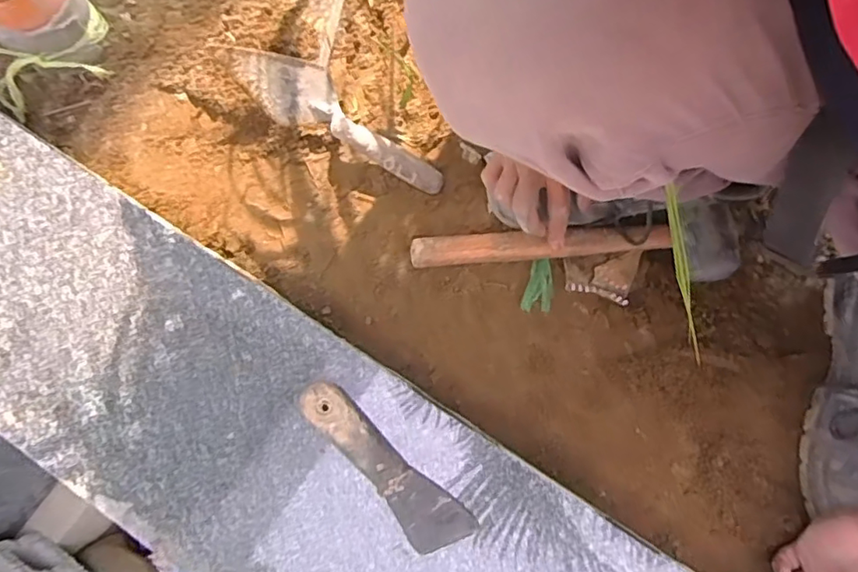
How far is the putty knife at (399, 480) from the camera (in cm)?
45.7
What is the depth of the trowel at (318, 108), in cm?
62.1
